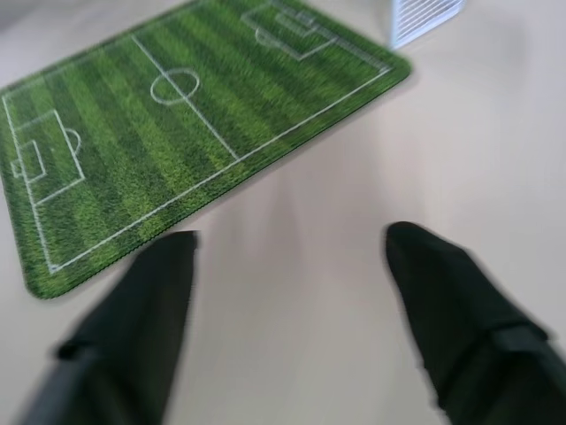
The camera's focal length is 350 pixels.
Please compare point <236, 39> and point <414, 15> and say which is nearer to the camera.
point <414, 15>
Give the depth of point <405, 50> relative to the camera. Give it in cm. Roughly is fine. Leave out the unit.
23
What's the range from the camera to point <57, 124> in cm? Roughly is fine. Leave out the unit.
24
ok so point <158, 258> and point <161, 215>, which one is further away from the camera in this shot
point <161, 215>
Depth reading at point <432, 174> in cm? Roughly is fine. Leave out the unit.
17
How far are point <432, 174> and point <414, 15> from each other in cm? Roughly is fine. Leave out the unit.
13
